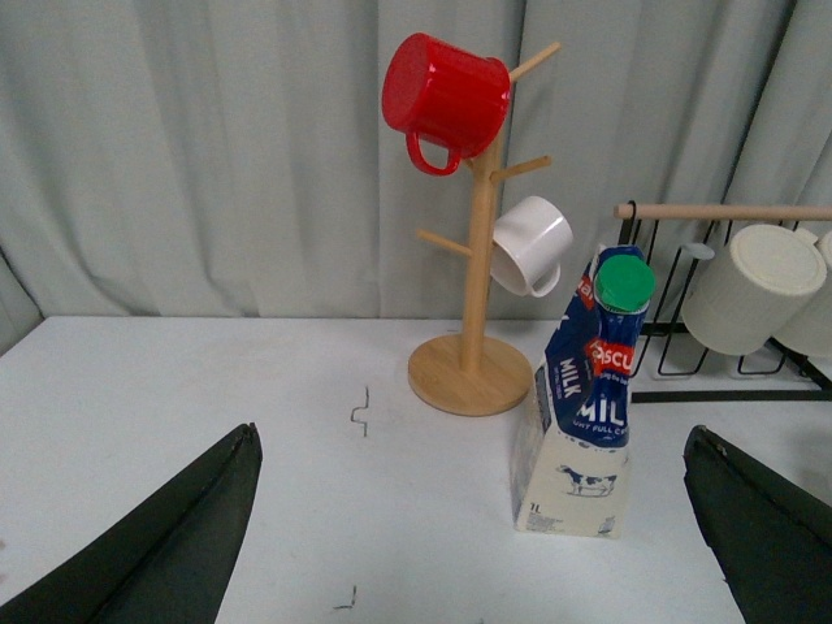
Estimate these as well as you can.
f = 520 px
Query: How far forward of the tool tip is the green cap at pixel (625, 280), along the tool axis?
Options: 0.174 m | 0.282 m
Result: 0.174 m
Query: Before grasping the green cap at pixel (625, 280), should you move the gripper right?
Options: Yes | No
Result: Yes
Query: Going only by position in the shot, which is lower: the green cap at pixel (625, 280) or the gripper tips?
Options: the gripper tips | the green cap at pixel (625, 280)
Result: the gripper tips
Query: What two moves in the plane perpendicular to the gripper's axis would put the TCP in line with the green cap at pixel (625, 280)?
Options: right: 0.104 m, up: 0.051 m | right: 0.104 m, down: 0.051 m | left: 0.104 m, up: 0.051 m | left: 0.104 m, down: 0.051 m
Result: right: 0.104 m, down: 0.051 m
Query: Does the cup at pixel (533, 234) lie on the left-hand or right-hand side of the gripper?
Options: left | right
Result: right
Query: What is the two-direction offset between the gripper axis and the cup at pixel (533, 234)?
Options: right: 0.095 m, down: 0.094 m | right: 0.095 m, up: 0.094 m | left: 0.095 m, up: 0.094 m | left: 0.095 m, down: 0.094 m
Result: right: 0.095 m, down: 0.094 m
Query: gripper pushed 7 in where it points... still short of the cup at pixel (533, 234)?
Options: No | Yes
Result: Yes
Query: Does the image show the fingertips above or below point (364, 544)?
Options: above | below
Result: above
